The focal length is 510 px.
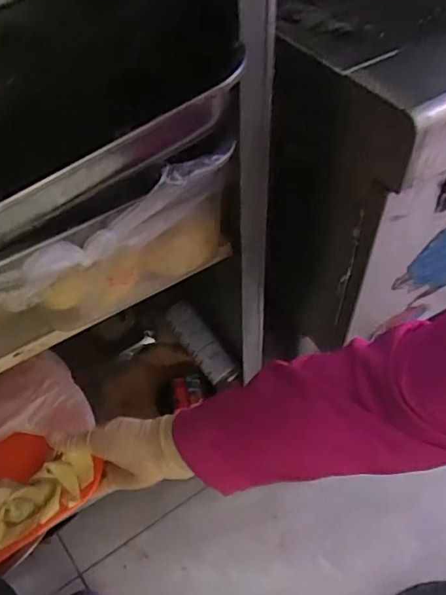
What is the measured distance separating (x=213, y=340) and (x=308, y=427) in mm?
434

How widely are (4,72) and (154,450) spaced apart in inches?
13.78

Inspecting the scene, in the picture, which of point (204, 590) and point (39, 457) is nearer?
point (39, 457)

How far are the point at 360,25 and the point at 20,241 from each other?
12.81 inches

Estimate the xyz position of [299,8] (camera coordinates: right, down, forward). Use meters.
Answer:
(0.060, -0.231, 0.477)

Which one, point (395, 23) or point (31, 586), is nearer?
point (395, 23)

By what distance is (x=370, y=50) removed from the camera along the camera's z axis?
1.451ft

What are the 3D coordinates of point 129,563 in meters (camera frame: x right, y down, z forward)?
(-0.163, 0.457, 0.797)

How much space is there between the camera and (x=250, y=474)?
41.6 cm

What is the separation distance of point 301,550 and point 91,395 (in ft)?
1.447

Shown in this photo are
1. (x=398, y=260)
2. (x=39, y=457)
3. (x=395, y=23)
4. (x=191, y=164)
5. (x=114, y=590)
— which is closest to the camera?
(x=191, y=164)

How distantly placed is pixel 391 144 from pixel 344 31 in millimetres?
97

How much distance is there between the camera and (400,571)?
78.5 cm

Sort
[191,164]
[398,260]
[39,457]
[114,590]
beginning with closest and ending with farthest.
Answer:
[191,164] → [398,260] → [39,457] → [114,590]

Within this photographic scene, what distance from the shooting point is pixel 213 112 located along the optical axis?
0.366 metres

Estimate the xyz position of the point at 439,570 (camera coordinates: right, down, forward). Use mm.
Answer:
(352, 450, 788)

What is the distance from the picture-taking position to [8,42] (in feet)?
1.449

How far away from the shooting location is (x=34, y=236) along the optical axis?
37.1cm

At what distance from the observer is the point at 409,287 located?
0.559 meters

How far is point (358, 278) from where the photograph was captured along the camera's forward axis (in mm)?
511

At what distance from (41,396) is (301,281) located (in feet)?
1.090

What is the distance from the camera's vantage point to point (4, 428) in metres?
0.561
